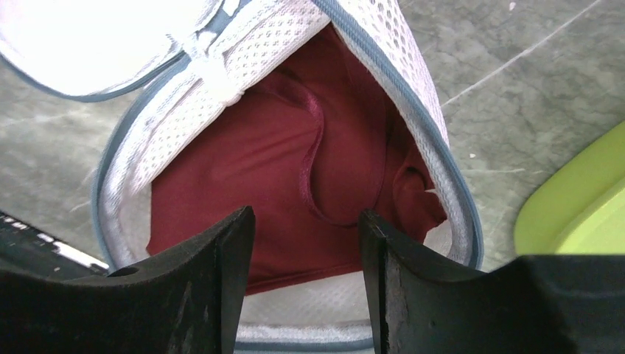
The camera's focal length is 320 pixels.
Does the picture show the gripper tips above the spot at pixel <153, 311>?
Yes

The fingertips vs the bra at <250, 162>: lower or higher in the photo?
Lower

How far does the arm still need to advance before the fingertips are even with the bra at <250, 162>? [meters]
0.043 meters

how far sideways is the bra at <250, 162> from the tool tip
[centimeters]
Left: 3.3 centimeters

